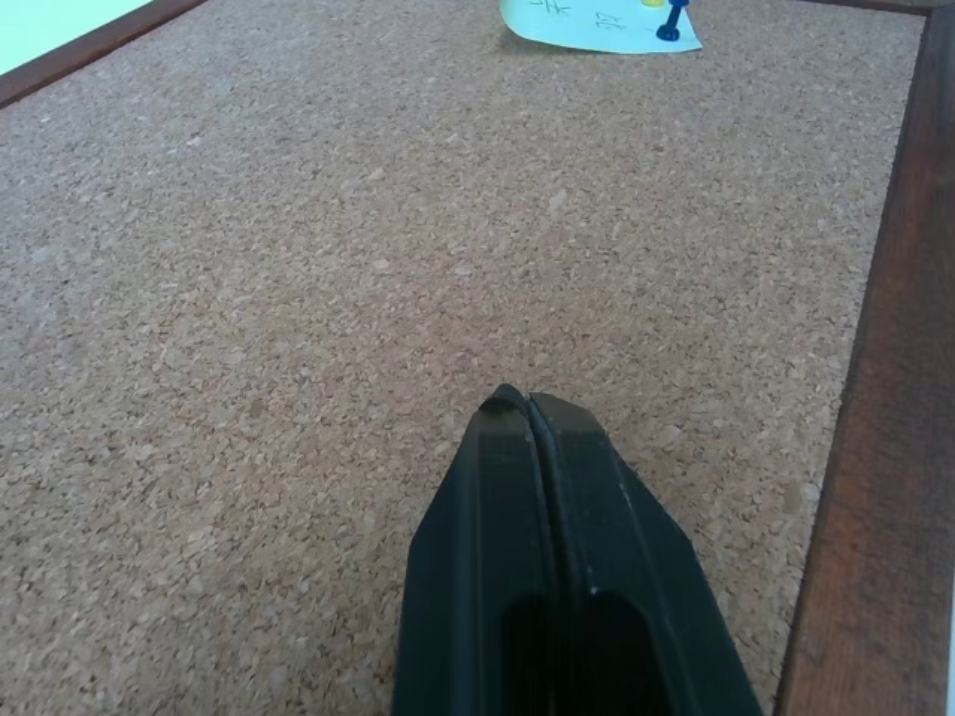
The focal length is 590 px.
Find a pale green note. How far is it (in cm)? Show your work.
Location: (608, 26)
Opposite edges: (509, 26), (691, 26)
Span in the image = 691 - 509 = 182 px
Actual span: about 6.3 cm
Distance from the camera = focal length * actual span / span in the image = 590 * 6.3 / 182 = 20.4 cm
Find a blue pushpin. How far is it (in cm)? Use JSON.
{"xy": [667, 33], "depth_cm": 19.6}
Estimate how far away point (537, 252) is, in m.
0.136
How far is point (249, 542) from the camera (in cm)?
9.8
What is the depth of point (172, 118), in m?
0.185
